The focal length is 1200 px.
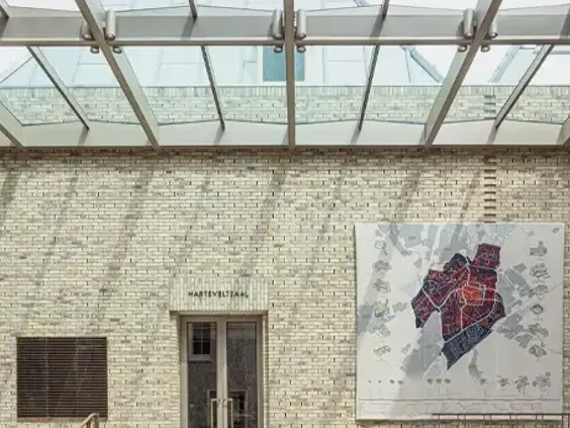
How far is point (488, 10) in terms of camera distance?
11747 millimetres

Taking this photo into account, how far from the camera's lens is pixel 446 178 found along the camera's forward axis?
17.4 meters

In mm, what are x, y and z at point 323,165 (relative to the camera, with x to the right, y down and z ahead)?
(567, -707, 17453)

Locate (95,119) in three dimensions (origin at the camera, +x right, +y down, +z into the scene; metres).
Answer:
(-2.67, -1.33, 16.92)

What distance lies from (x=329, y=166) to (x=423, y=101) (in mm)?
1784

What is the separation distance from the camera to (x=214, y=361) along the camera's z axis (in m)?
17.4

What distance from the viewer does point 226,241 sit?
1732cm

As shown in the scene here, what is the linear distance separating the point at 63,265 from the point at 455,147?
591 centimetres

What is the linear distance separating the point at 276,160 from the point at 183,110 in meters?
1.61

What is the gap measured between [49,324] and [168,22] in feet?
20.6

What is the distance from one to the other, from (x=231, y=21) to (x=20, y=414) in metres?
7.39

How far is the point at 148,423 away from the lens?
671 inches

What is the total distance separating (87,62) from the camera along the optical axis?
610 inches

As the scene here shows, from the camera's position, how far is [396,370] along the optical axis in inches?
668

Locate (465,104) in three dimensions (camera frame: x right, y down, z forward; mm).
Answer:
(2545, -1540, 16866)

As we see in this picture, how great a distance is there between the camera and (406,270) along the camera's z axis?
17.1 m

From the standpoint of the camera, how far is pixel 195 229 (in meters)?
17.4

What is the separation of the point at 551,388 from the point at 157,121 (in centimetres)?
667
